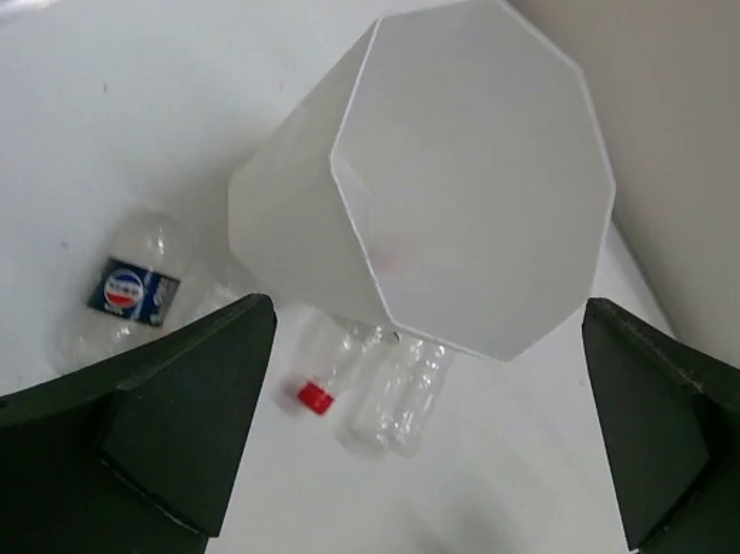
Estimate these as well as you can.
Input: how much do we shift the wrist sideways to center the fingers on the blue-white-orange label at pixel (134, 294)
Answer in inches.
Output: It comes to 9.0 inches left.
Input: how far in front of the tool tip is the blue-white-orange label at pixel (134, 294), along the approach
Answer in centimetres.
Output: That'd be 15.3 centimetres.
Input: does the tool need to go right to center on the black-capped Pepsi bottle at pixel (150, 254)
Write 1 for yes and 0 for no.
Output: 0
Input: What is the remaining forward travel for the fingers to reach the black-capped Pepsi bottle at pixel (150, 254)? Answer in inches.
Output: 7.2 inches from the fingertips.
